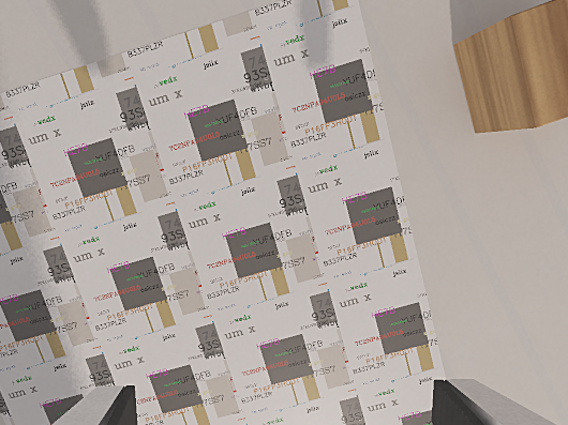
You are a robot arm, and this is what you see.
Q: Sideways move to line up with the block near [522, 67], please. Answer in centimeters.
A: right 8.1 cm
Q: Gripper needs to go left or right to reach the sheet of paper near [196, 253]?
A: left
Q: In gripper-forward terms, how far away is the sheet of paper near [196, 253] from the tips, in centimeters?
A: 8.5 cm
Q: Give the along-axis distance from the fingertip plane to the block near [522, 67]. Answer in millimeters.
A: 47 mm
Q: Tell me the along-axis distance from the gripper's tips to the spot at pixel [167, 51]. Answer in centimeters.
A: 8.4 cm
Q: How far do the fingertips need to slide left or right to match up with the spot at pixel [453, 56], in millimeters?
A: right 77 mm
